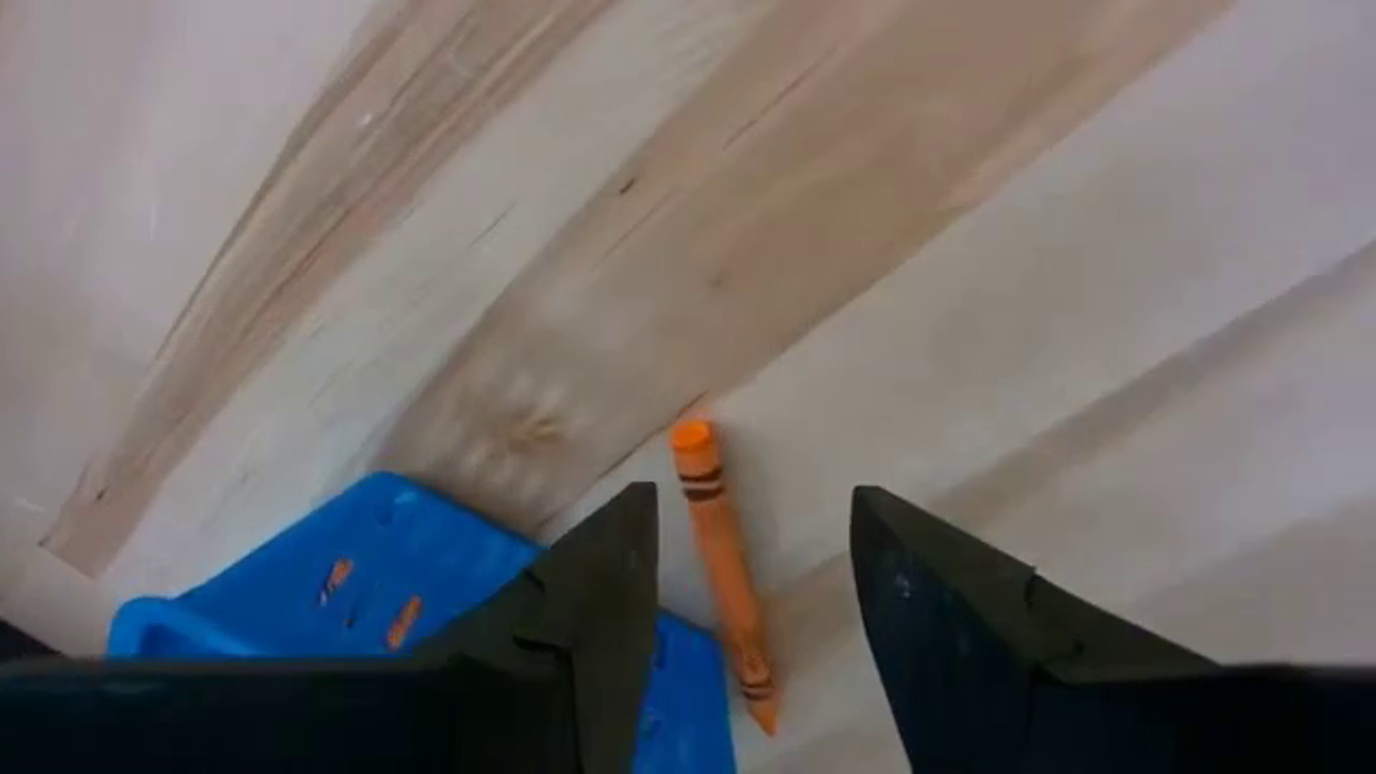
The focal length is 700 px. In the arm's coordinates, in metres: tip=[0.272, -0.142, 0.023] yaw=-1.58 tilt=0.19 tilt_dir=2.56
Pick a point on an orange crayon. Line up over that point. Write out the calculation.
Orange crayon: pixel (721, 570)
Going straight down, the gripper lands at: (762, 416)
Error right in the picture: about -0.007 m
Error up in the picture: about -0.036 m
Picture right, in the arm's axes = (cos(yaw), sin(yaw)) = (cos(-1.58), sin(-1.58)) = (-0.009, -1.000)
Picture up, in the arm's axes = (-sin(yaw), cos(yaw)) = (1.000, -0.009)
Move = error right * picture right + error up * picture up = -0.007 * (-0.009, -1.000) + (-0.036) * (1.000, -0.009) = (-0.036, 0.007) m
Target = tip + move = (0.272, -0.142) + (-0.036, 0.007) = (0.236, -0.135) m
Distance to move = sqrt((-0.036)^2 + 0.007^2) = 0.037 m
Lined up already (within 0.02 m)? 0.037 >= 0.02, so no
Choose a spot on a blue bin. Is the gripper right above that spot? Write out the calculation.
Blue bin: pixel (280, 592)
Going straight down, the gripper lands at: (762, 416)
Error right in the picture: about -0.078 m
Error up in the picture: about -0.014 m
Picture right, in the arm's axes = (cos(yaw), sin(yaw)) = (cos(-1.58), sin(-1.58)) = (-0.009, -1.000)
Picture up, in the arm's axes = (-sin(yaw), cos(yaw)) = (1.000, -0.009)
Move = error right * picture right + error up * picture up = -0.078 * (-0.009, -1.000) + (-0.014) * (1.000, -0.009) = (-0.013, 0.078) m
Target = tip + move = (0.272, -0.142) + (-0.013, 0.078) = (0.259, -0.064) m
Distance to move = sqrt((-0.013)^2 + 0.078^2) = 0.079 m
Lined up (within 0.02 m)? 0.079 >= 0.02, so no
